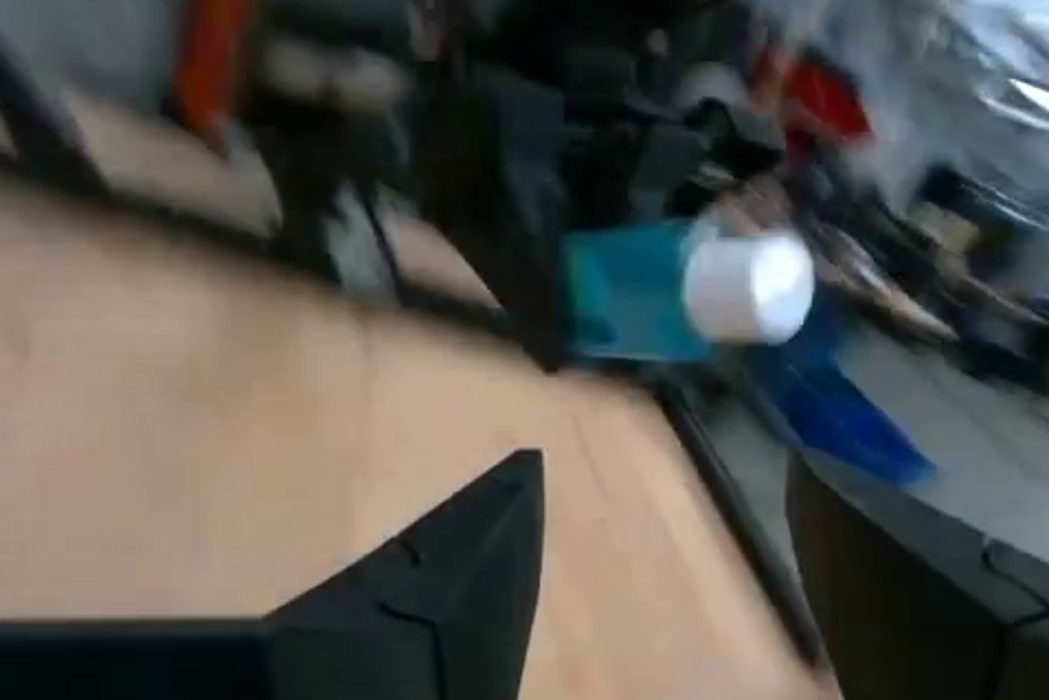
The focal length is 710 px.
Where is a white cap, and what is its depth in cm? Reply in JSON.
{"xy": [751, 281], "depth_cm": 16.2}
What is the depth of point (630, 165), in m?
0.22
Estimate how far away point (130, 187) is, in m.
0.53
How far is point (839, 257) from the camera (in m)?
2.84
